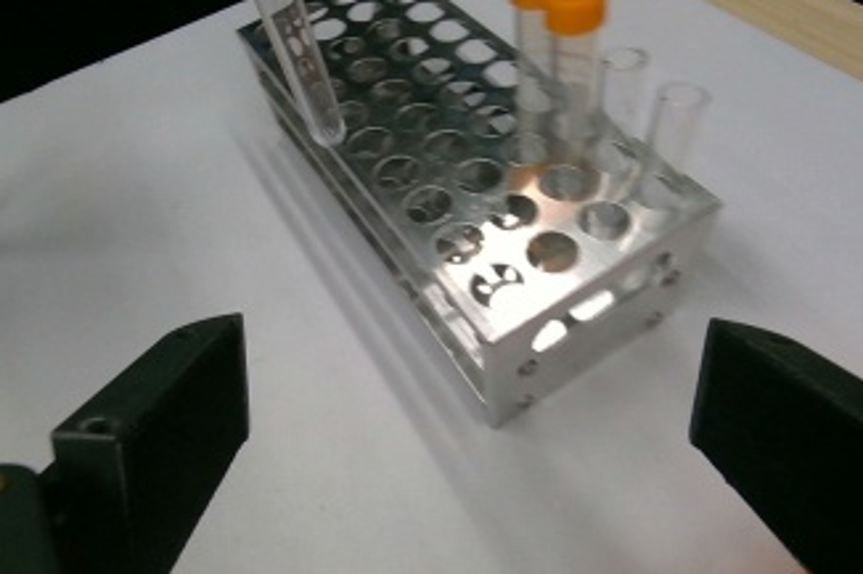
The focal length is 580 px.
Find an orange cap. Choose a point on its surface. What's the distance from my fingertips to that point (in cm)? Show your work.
Where the fingertips would meet: at (458, 334), depth ~ 11.2 cm
Orange cap: at (567, 14), depth ~ 19.2 cm
Ahead = object depth - fingertip depth = 19.2 - 11.2 = 8.0 cm
Right of the fingertips ~ 4.3 cm
Down from the fingertips ~ -10.3 cm
Straight-line distance = sqrt(ahead**2 + right**2 + down**2) = sqrt(8.0**2 + 4.3**2 + (-10.3)**2) = 13.7 cm
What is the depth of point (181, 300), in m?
0.31
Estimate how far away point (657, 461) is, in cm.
22.9
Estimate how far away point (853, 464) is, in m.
0.07
